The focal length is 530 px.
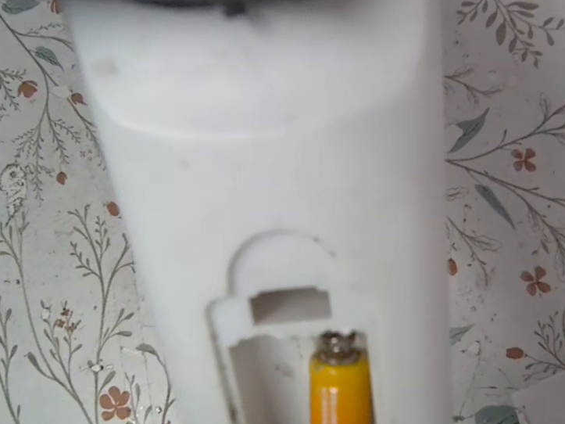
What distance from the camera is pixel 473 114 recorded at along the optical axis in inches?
11.22

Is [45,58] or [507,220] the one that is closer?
[507,220]

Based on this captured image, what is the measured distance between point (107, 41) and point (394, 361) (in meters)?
0.057

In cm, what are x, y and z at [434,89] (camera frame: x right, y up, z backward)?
(2.0, 1.5, -6.8)

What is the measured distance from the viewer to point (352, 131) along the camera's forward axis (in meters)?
0.068

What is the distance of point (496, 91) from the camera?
0.287m

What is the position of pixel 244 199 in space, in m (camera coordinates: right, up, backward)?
(-0.005, 0.001, -0.072)

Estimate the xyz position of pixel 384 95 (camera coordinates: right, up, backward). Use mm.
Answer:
(13, 14, -67)

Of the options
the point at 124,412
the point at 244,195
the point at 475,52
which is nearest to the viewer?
the point at 244,195

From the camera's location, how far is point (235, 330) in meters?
0.081

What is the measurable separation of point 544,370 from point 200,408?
207 mm

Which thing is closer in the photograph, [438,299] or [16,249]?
[438,299]

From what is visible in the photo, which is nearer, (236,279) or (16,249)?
(236,279)

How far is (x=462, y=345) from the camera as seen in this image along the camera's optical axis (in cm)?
24.3

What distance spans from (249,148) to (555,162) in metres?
0.248

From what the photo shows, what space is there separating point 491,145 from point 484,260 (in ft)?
0.201

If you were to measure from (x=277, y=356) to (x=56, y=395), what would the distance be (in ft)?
0.727

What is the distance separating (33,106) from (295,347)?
0.296m

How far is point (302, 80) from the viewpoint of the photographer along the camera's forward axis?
2.67 inches

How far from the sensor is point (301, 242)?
7.4 cm

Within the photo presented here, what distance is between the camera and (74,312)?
28.3 centimetres

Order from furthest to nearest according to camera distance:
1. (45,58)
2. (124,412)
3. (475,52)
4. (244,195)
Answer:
(45,58), (475,52), (124,412), (244,195)

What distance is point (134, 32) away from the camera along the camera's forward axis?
7.0cm
